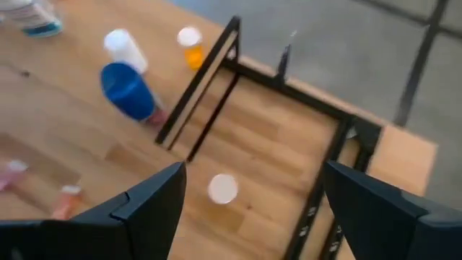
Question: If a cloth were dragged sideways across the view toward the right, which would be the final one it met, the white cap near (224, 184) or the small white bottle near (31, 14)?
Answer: the white cap

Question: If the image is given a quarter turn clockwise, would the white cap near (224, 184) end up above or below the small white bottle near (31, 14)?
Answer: below

